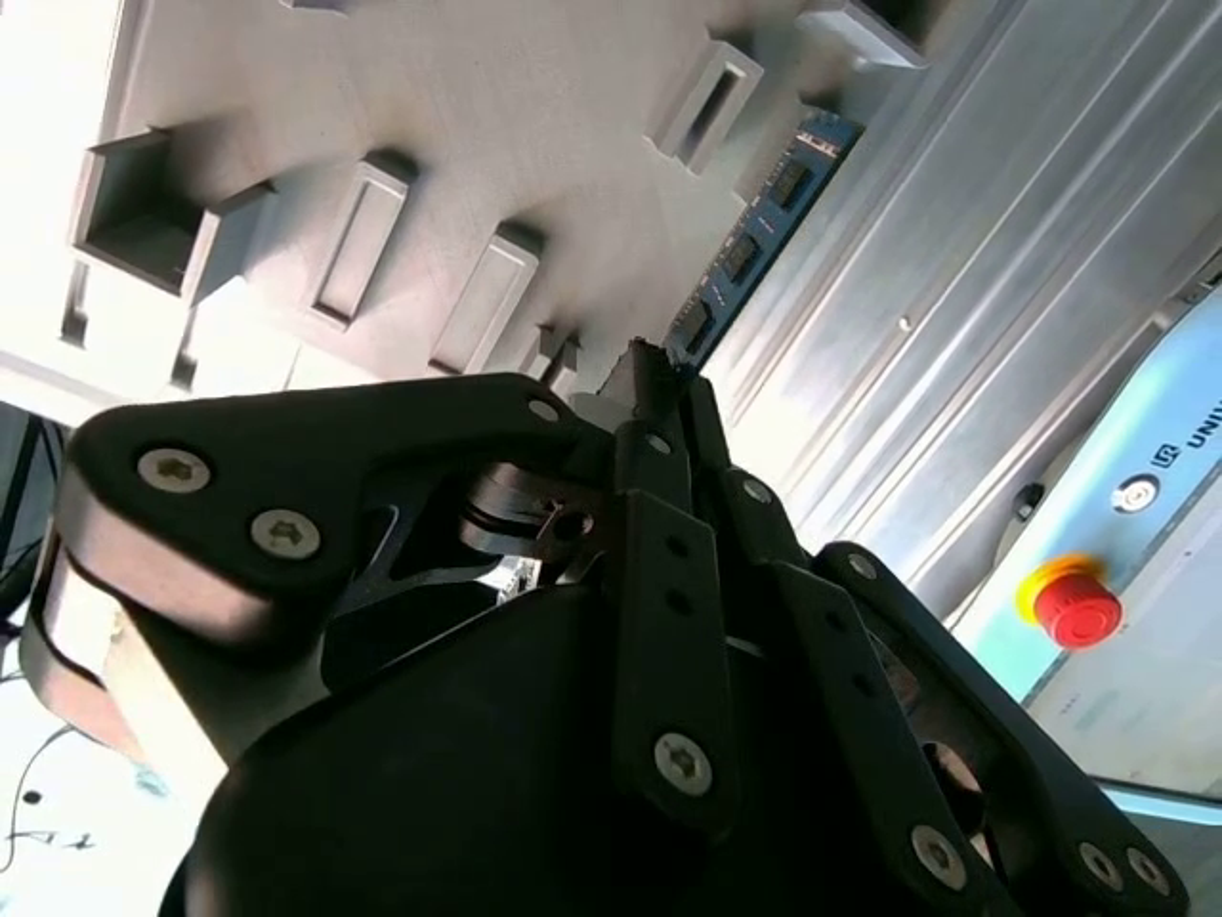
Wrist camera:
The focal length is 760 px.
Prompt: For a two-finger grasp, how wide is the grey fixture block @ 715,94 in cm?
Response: 1.8 centimetres

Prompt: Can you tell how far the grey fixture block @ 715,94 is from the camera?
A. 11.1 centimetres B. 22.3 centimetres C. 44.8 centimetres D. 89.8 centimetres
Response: B

